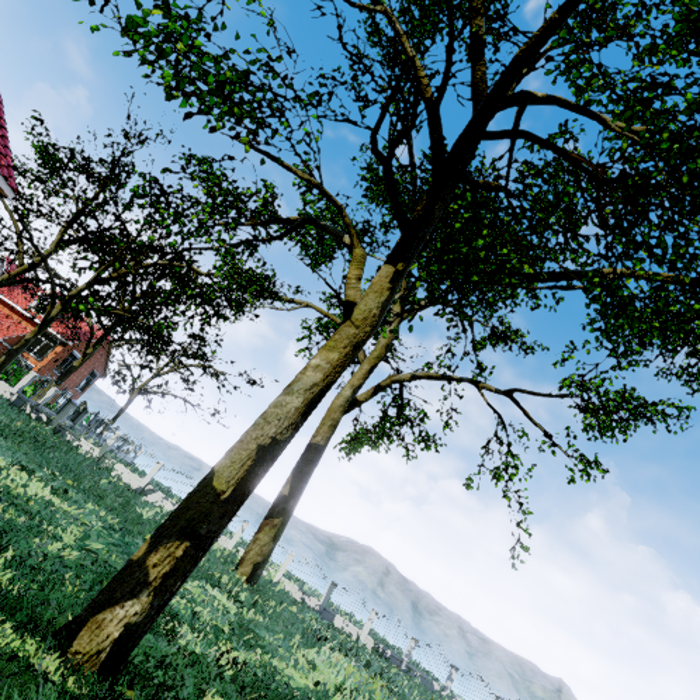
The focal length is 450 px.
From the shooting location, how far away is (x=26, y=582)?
6600 mm

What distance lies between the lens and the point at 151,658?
6637mm

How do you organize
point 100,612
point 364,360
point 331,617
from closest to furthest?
point 100,612
point 364,360
point 331,617

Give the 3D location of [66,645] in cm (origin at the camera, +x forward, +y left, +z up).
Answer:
(549, 319, -335)

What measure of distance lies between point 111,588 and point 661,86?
1364cm

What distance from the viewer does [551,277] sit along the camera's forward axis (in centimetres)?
1459

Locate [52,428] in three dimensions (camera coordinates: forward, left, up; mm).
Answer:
(27960, 17290, -4500)

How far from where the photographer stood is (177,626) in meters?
8.91

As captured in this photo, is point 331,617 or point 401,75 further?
point 331,617

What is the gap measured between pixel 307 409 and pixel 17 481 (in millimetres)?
8749

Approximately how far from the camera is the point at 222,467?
6.76m

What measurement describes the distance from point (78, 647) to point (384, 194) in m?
14.5

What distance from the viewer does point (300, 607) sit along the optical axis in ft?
79.6

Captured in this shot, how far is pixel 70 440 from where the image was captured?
93.6 ft

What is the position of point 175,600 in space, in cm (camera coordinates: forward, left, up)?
(1044, 381, -551)

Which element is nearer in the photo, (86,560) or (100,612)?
(100,612)

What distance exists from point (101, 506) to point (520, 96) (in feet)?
57.9

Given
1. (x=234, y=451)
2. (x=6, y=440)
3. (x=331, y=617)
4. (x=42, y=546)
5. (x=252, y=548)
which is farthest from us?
(x=331, y=617)

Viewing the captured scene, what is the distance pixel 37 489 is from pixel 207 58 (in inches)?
451

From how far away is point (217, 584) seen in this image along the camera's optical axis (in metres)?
16.5

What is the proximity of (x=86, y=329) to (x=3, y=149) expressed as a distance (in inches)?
1402

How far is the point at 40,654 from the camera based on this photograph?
492cm

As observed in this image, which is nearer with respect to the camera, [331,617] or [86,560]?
[86,560]
